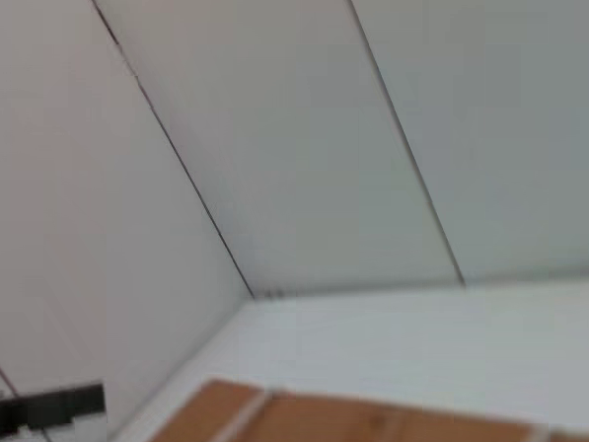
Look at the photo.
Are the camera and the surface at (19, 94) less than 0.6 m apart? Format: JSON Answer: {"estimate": false}
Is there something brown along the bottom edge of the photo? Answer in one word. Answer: Yes
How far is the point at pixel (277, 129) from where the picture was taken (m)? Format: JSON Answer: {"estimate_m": 0.881}
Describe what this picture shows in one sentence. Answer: A blurry, tilted view of pale grey-white panels with thin dark seams, a white surface below them, a brown object with lighter stripes at the bottom, and a black shape at the lower left.
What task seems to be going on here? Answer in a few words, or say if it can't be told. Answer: Can't tell from this view
